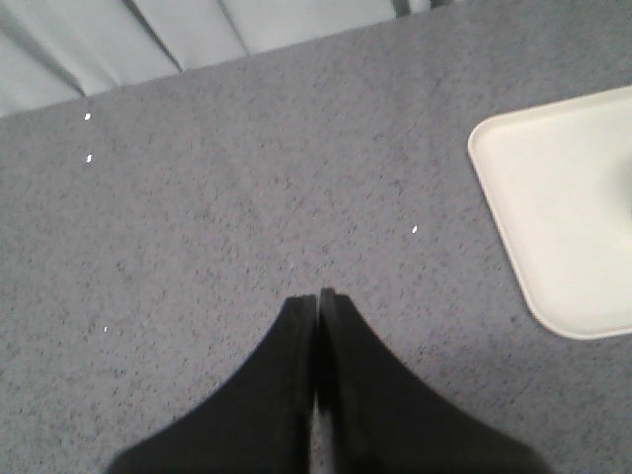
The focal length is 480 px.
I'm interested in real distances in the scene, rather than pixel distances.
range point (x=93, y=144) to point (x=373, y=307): 40.5 cm
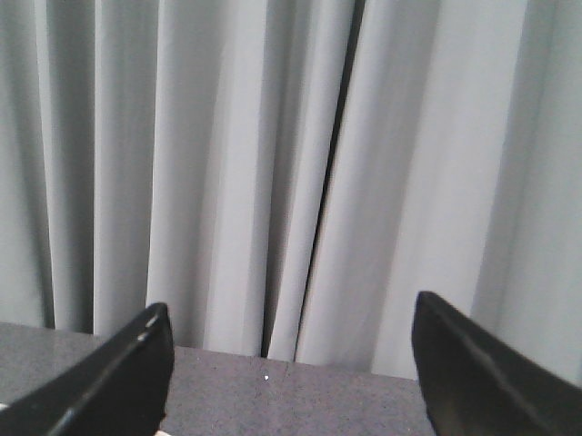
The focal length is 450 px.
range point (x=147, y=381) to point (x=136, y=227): 66.0 cm
